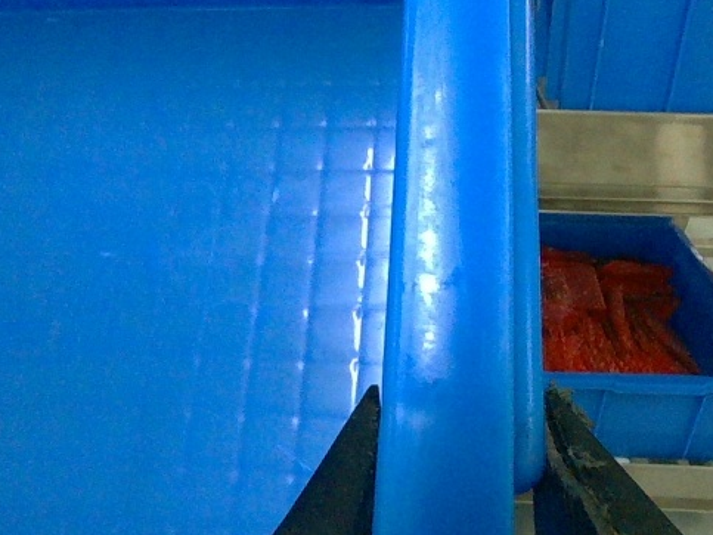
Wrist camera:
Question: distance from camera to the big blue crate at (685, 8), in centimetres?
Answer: 45.0 cm

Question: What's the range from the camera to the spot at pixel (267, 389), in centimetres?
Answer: 22.9 cm

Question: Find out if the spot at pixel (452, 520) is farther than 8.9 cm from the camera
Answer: nope

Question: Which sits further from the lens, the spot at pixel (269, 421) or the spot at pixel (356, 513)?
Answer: the spot at pixel (269, 421)

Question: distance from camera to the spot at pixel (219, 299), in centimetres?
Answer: 24.9 cm

